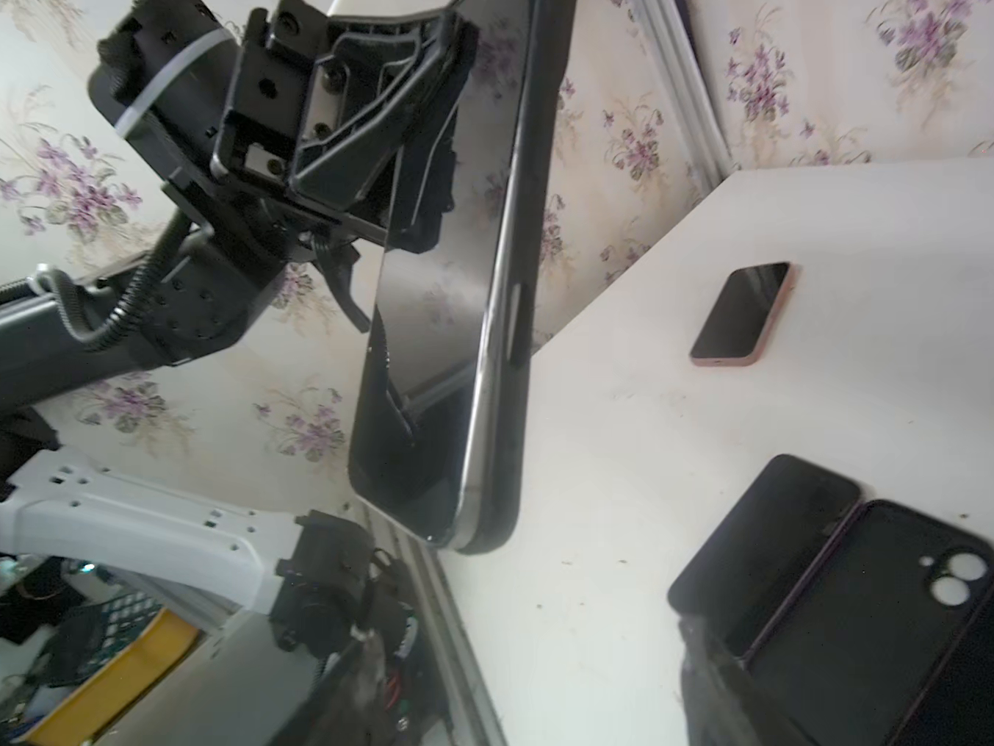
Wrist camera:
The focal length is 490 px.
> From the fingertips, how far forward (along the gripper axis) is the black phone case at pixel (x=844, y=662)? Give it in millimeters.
around 124 mm
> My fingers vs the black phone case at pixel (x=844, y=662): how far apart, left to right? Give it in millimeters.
183 mm to the right
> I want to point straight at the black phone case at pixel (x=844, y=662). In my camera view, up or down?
down
